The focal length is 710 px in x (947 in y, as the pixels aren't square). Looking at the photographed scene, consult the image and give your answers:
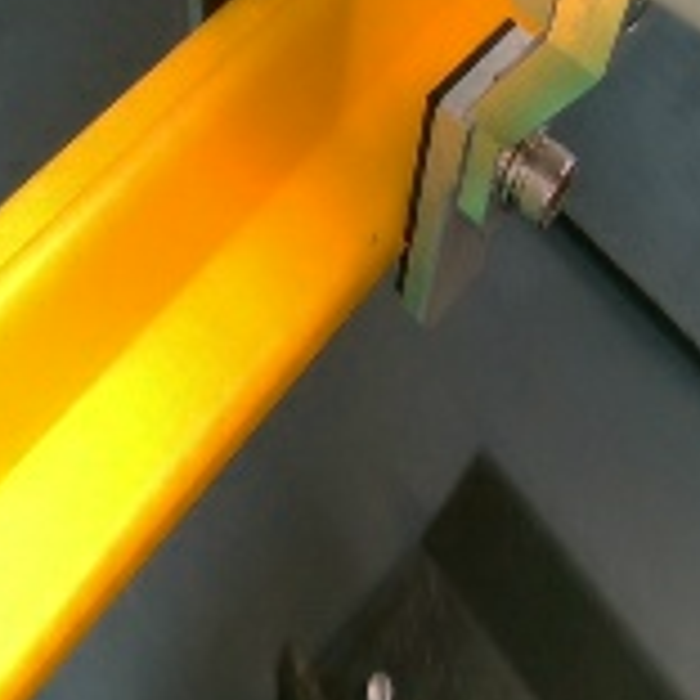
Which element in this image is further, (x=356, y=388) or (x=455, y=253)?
(x=356, y=388)

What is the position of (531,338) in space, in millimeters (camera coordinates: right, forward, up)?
(86, 346, 4)

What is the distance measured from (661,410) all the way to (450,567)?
4.80 inches

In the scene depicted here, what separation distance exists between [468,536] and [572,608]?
0.135ft

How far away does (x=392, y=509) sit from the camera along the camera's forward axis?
30.7 cm

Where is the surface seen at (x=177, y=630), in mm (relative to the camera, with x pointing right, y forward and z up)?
(-69, 278, -84)

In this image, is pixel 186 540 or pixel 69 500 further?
pixel 186 540

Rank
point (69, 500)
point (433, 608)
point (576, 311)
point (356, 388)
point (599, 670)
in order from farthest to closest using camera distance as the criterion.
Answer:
point (576, 311)
point (356, 388)
point (433, 608)
point (599, 670)
point (69, 500)

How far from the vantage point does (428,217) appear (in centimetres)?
11.3

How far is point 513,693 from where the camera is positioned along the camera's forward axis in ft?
0.905

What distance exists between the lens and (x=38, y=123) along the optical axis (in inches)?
12.95

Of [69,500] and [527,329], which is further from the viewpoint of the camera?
[527,329]

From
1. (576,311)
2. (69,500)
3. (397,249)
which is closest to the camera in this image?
(69,500)

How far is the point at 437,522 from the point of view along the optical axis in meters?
0.290

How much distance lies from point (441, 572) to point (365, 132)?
0.634 ft

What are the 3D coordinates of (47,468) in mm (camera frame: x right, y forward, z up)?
(-46, 104, -14)

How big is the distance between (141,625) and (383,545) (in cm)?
10.2

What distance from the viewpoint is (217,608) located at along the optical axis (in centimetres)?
28.4

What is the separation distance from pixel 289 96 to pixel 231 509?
0.204 metres

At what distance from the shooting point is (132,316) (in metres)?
0.109

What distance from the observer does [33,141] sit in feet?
1.079

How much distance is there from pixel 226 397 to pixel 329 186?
3.4cm

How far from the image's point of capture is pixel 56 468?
10.4 centimetres
